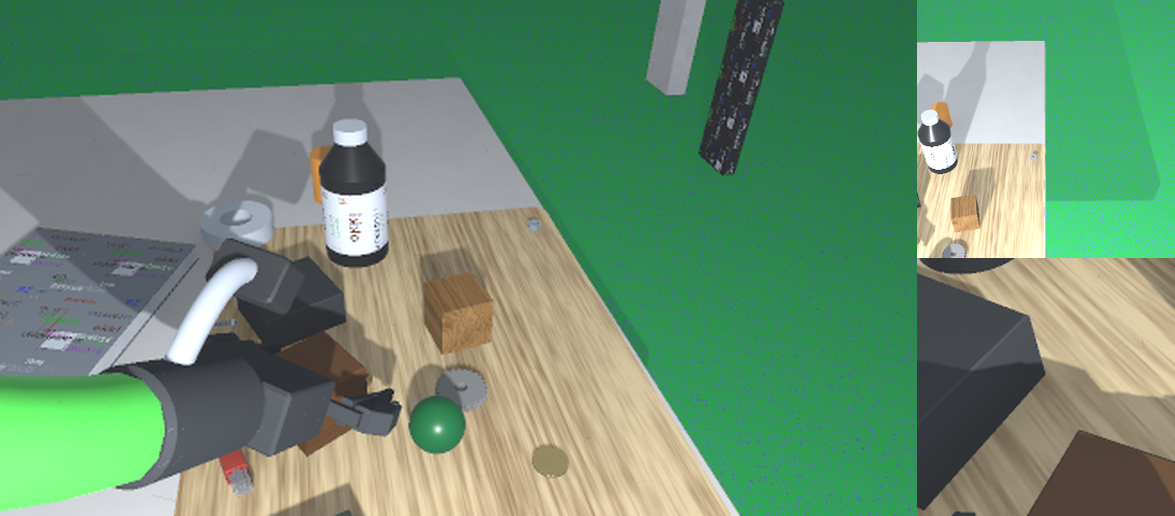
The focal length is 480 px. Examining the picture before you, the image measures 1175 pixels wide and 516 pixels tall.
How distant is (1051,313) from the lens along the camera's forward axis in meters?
0.230

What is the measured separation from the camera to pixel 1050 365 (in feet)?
0.683

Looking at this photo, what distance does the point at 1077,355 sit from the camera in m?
0.210

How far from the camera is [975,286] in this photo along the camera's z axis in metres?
0.253
